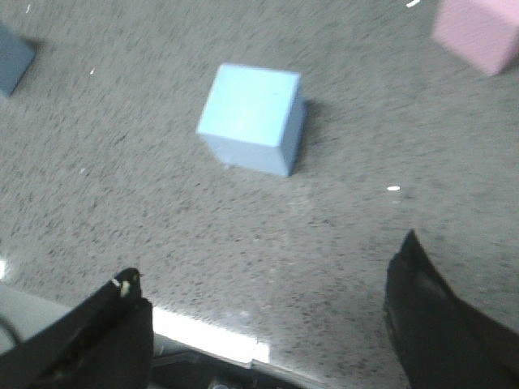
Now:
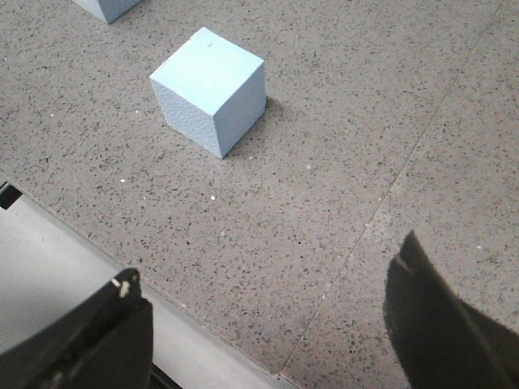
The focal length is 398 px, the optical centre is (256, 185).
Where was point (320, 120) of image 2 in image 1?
hidden
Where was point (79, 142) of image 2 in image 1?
[19, 217]
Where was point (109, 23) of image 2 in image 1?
[9, 95]
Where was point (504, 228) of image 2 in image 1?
[413, 162]
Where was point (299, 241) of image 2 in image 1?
[235, 240]
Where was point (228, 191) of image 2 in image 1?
[161, 216]
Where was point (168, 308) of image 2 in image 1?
hidden
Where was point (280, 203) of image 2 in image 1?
[209, 211]
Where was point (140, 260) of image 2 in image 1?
hidden
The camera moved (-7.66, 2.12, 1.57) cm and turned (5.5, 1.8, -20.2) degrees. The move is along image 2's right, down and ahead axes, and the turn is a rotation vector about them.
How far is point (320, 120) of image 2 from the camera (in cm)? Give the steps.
Same point in image 1: hidden, so can't triangulate
Depth ≈ 33.9 cm
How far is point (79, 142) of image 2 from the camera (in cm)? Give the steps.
Same point in image 1: (19, 217)
Lens distortion: small
Corrected for the turn = (19, 217) rotated by (-5.5, -1.8, 20.2) degrees = (-2, 168)
Parallax in x = -2 - 79 = -81 px
Pixels from centre = -2 - 256 = -258 px
Depth = (focal length · move right - pixels from centre · move ahead) / parallax = (398 · (-7.66) - (-258) · 1.57) / (-81) = (-3048.68 - (-405.06)) / (-81) = -2643.62 / (-81) = 32.6 cm
